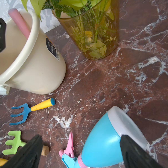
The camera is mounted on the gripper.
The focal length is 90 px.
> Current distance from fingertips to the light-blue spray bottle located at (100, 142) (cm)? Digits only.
11
